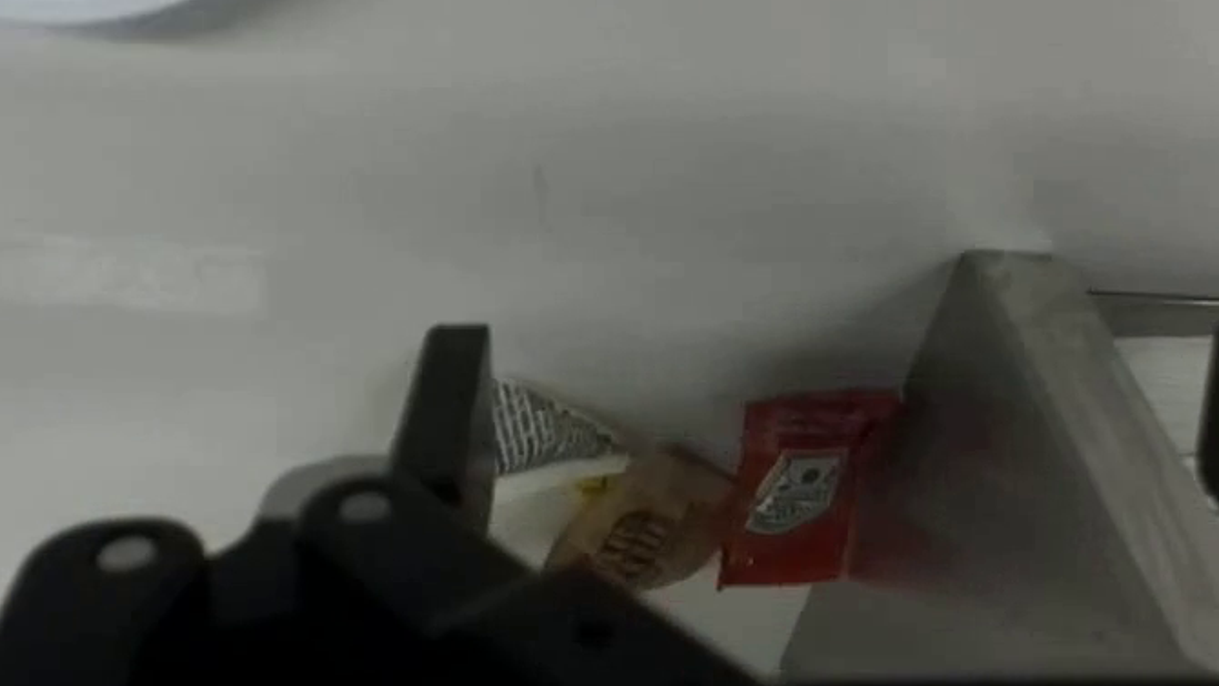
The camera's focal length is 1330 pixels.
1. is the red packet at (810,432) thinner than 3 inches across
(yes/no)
yes
